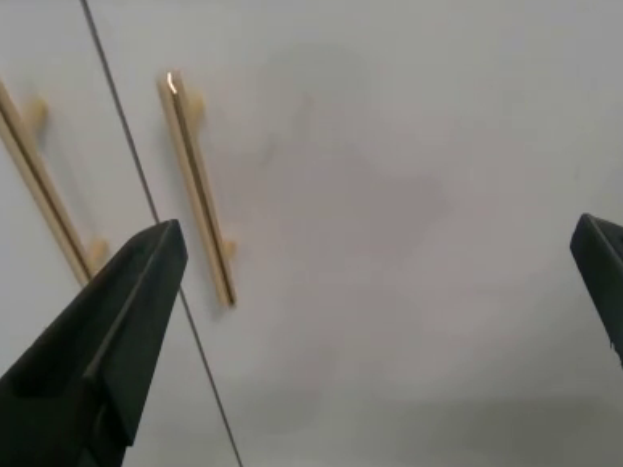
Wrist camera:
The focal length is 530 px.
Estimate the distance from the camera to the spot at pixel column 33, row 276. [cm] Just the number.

33.1

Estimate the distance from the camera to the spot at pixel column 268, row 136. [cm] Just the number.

25.5

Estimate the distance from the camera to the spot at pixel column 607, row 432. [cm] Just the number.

47.5

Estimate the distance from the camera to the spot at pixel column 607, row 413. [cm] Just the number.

44.8

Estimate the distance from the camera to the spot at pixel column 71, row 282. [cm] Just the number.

33.4

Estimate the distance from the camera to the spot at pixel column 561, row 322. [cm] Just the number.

35.4

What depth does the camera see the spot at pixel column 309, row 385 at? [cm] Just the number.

41.8

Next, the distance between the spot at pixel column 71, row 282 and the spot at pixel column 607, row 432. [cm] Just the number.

48.8

